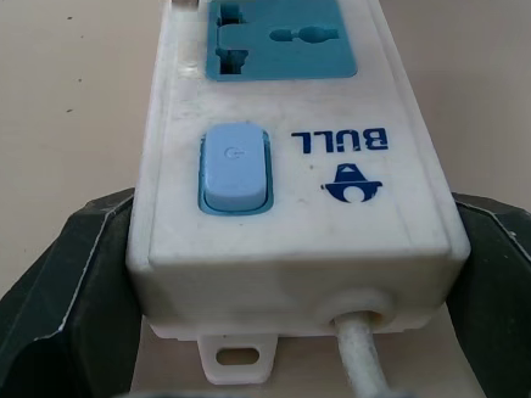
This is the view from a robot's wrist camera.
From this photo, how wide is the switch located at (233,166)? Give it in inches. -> 0.5 inches
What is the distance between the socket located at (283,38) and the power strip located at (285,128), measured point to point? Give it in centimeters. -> 3.0 centimeters
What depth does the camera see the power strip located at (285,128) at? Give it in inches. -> 3.5 inches
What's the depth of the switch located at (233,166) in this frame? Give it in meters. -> 0.079 meters
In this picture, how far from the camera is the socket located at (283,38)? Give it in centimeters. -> 10.9 centimeters
